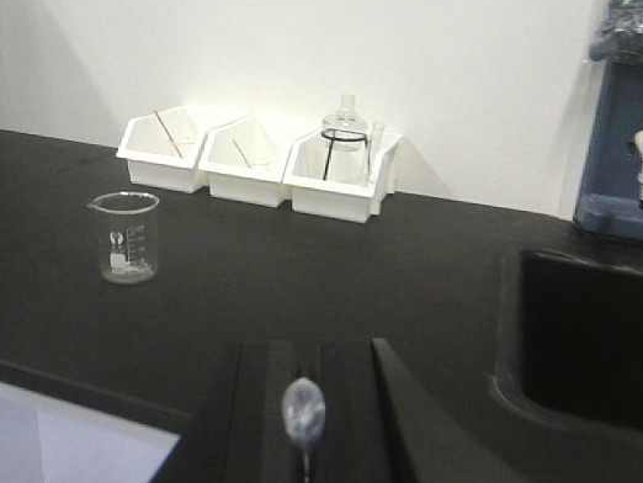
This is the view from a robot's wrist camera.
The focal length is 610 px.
> Depth to pixel (556, 272), please.
approximately 88.2cm
> Measure pixel (271, 215) to pixel (121, 307), straight line.
approximately 36.5cm
> Need to know the nearer one: pixel (604, 63) or pixel (121, 307).
pixel (121, 307)
